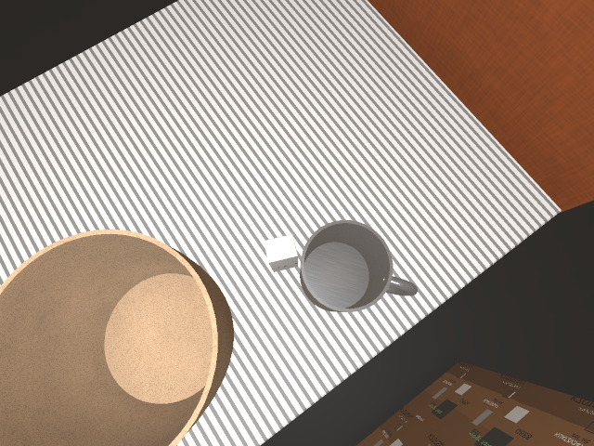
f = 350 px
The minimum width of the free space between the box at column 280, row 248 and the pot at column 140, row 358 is 5.2 centimeters.
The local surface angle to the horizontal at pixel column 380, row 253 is 90 deg.
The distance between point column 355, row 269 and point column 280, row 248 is 11.8 centimeters.
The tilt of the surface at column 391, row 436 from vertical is 0 deg.
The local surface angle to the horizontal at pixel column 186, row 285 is 0 deg.
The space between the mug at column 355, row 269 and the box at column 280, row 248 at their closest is 0.4 centimeters.
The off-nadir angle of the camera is 14 deg.
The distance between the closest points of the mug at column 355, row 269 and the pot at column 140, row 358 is 7.4 centimeters.
